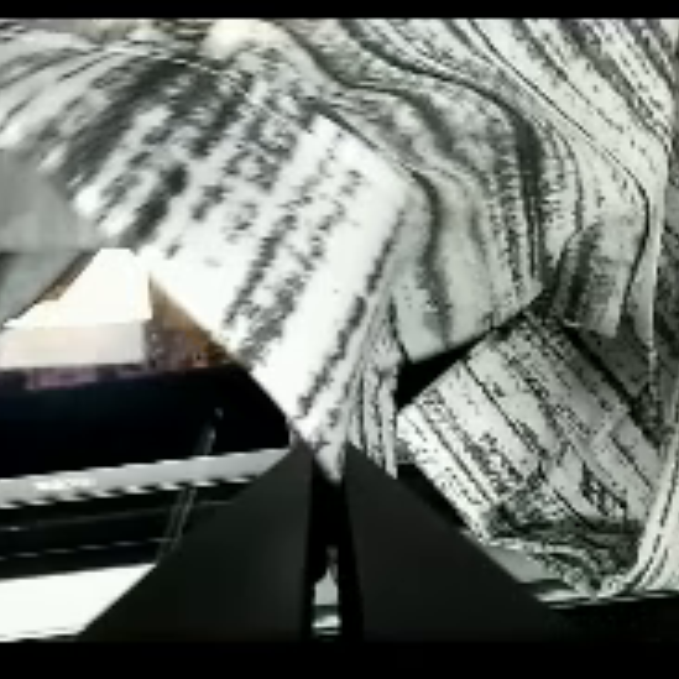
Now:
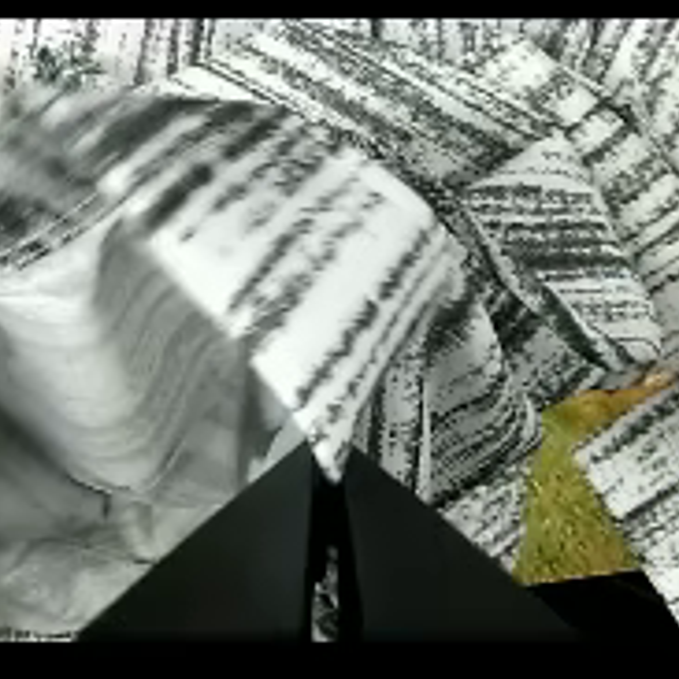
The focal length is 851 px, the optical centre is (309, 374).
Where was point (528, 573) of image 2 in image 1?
hidden
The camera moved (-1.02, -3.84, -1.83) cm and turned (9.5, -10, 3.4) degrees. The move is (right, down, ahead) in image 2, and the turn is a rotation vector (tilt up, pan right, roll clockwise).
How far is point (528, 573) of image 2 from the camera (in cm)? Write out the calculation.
In image 1: hidden, so can't triangulate
Estimated depth: about 35.5 cm
